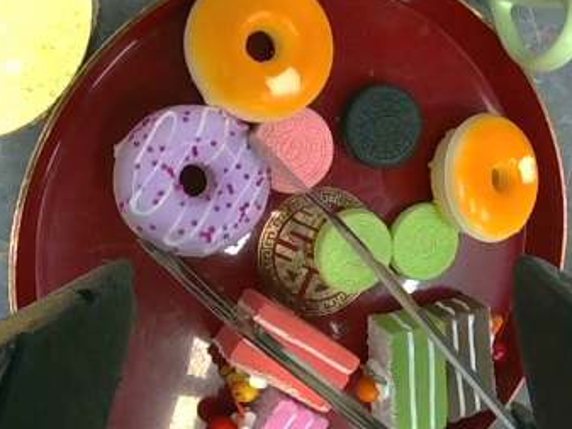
If someone viewed this photo upside down, would the orange donut seen at (260,83) look higher than the purple donut seen at (192,183) to them? Format: JSON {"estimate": "no"}
Looking at a transparency of this image from its reverse side, is the purple donut seen at (192,183) to the right or left? Format: JSON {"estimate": "right"}
If you covered the half of the photo that does show the purple donut seen at (192,183), which half would stay visible, left or right? Format: JSON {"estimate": "right"}
